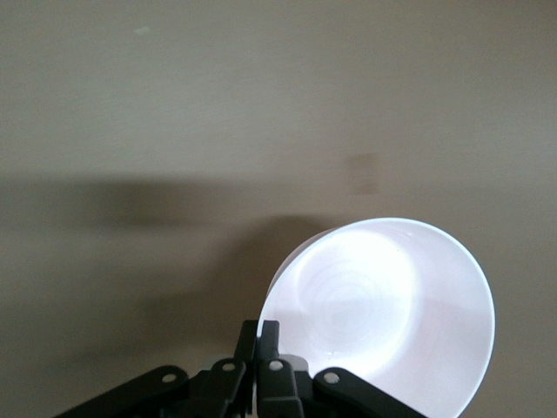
The distance from the camera to the bowl @ <383, 313> comes out to 20.1cm.
The distance from the camera to the point at <231, 59> comes out to 19.5cm.
The distance from the camera to the point at <326, 285> comes out to 19.7cm.
